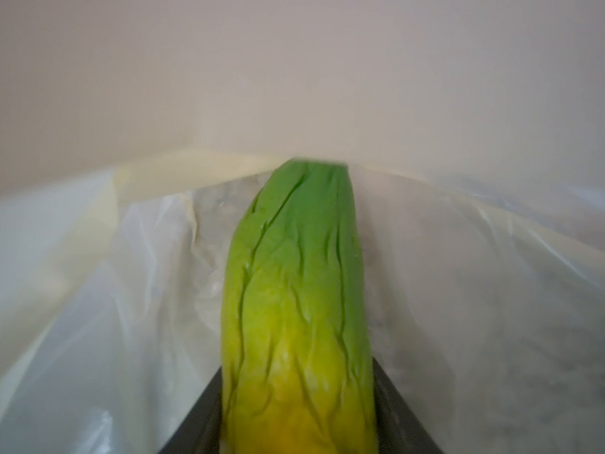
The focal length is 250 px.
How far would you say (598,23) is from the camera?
0.398ft

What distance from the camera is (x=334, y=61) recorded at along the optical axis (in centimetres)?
14.3

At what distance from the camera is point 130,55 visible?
174 millimetres

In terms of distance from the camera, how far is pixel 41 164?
0.16 meters

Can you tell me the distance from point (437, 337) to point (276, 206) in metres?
0.08

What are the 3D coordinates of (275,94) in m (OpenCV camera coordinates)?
(-0.015, -0.071, 0.145)

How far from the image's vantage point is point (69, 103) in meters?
0.17

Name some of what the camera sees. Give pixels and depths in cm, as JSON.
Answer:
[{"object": "wrinkled green-yellow fruit", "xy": [292, 283], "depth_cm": 7.2}]

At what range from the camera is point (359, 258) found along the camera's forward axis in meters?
0.08

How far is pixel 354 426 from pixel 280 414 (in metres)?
0.02

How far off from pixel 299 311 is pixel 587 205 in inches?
4.95

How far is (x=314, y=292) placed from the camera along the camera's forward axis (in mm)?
71

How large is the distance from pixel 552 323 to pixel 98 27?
1.034 feet

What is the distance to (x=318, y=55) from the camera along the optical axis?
0.477ft

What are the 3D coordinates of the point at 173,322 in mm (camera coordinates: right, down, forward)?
(-62, 43, 122)

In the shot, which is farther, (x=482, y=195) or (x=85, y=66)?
(x=85, y=66)

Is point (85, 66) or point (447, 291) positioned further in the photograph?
point (85, 66)

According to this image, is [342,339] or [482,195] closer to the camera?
[342,339]
